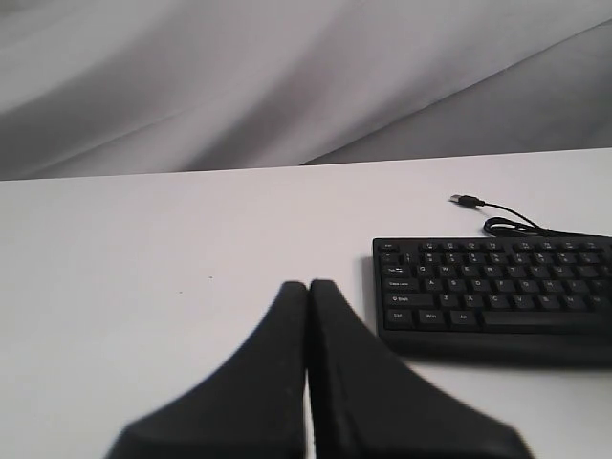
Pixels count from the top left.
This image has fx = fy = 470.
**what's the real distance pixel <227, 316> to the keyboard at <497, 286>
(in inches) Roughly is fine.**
9 in

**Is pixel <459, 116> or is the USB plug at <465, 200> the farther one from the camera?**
pixel <459, 116>

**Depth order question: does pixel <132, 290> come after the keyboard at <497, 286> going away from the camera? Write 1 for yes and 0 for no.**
1

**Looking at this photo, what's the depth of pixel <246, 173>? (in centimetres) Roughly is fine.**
63 cm

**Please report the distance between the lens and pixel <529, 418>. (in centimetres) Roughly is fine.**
32 cm

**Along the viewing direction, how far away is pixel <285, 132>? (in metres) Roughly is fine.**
0.79 m

